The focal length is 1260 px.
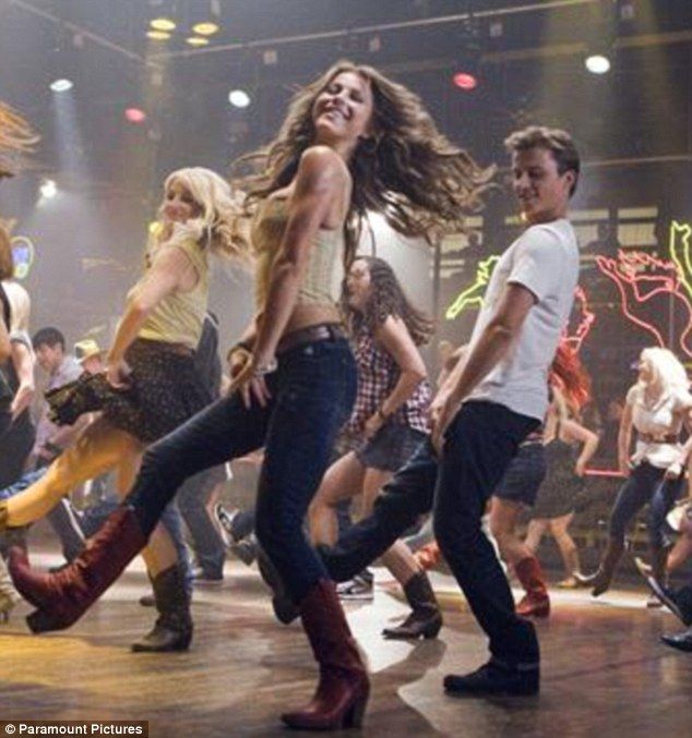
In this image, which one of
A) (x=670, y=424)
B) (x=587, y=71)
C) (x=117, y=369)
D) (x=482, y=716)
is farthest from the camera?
(x=587, y=71)

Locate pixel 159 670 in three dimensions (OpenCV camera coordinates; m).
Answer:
(-0.48, 0.78, 3.27)

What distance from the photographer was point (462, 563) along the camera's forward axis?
121 inches

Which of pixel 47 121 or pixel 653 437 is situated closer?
pixel 653 437

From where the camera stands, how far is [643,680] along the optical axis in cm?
355

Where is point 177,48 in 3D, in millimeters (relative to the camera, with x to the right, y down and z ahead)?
(-1817, -3458, 13570)

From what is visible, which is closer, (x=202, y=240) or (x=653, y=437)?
(x=202, y=240)

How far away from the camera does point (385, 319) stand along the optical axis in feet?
15.8

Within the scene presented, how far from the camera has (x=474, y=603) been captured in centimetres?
308

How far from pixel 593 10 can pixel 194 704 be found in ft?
33.5

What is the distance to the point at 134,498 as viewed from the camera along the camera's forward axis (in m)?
2.85

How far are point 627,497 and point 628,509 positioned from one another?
0.08 meters

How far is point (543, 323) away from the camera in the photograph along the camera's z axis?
3170 millimetres

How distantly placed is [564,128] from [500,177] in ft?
3.50

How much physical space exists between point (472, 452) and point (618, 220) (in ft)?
37.6

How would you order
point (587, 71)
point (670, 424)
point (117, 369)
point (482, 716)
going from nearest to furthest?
point (482, 716), point (117, 369), point (670, 424), point (587, 71)

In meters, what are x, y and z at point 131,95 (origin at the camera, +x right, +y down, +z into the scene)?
(-2.38, -3.05, 14.00)

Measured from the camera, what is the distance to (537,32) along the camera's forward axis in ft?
39.8

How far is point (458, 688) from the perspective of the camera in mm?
3102

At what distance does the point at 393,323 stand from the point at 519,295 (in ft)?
5.84

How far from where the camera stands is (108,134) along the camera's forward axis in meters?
14.5

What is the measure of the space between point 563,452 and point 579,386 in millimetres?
3154

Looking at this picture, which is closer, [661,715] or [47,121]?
[661,715]
